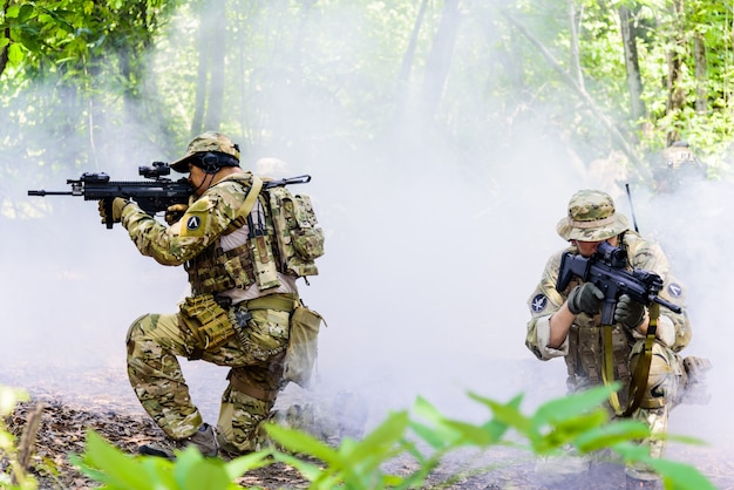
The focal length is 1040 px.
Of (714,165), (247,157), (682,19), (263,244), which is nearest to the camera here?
(263,244)

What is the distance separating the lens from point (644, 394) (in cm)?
510

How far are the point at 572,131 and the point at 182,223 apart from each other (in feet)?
58.3

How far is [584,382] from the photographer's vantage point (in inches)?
221

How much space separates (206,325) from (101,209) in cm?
93

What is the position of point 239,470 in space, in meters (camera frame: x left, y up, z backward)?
(0.12, -0.21, -0.95)

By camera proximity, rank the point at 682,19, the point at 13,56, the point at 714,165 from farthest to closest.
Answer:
the point at 682,19 > the point at 714,165 > the point at 13,56

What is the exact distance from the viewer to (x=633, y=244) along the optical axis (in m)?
5.39

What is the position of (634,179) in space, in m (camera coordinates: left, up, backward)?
(-3.54, 0.86, -13.81)

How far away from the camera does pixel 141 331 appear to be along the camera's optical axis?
556 centimetres

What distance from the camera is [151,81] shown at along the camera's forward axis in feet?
52.0

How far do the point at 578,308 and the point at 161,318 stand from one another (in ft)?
7.24

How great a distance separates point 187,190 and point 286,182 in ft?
1.93

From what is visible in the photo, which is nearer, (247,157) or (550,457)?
(550,457)

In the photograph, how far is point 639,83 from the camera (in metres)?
15.8

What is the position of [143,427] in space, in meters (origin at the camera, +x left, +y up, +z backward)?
(1.35, -1.11, -6.33)

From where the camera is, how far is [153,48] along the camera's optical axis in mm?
15297

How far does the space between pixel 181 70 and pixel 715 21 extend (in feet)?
36.4

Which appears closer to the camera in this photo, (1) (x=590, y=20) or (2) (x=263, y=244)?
(2) (x=263, y=244)

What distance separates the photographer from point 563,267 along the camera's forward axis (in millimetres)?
5344

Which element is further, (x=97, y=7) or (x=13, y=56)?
(x=97, y=7)

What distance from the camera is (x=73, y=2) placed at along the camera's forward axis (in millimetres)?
7270

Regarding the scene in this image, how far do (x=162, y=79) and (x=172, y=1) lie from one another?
6.79 meters
